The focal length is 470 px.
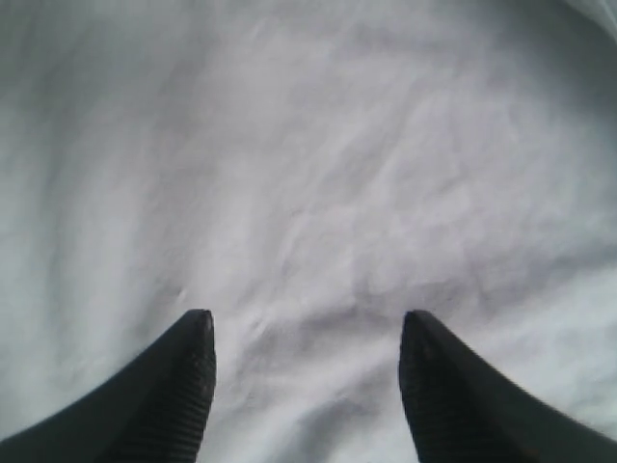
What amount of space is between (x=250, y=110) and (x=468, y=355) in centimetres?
11.6

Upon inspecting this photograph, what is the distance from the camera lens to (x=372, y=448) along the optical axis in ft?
0.63

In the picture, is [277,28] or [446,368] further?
[277,28]

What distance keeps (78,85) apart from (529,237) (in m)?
0.17

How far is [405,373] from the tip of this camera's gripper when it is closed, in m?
0.03

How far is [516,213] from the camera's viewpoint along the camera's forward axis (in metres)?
0.17

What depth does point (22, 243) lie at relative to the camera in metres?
0.19

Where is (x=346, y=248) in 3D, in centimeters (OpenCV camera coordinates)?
(1.5, 1.4, 18.0)

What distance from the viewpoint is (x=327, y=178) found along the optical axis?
0.577 feet

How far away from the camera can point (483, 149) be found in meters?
0.17

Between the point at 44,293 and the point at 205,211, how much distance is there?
0.08 m

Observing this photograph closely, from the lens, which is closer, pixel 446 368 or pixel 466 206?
pixel 446 368

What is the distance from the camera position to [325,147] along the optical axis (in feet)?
0.57

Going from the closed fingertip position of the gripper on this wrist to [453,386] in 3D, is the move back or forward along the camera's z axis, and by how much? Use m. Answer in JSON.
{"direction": "back", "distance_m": 0.035}

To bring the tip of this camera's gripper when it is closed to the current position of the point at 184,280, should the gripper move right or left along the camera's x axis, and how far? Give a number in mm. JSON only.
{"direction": "left", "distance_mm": 48}

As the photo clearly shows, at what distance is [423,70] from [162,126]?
9.7cm

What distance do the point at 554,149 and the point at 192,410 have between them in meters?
0.14

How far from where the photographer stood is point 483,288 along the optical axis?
0.18 metres

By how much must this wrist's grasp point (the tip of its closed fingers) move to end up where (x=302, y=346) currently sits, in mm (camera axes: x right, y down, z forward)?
(-1, 21, 67)

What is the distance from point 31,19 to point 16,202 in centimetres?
6.9

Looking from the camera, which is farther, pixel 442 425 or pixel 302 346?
pixel 302 346

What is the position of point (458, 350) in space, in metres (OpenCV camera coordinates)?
(0.030, 0.028, 0.095)

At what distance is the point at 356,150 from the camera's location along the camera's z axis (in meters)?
0.17

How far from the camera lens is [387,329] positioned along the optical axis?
0.18 meters

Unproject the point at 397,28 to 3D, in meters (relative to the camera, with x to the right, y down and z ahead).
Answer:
(0.031, -0.062, 0.162)
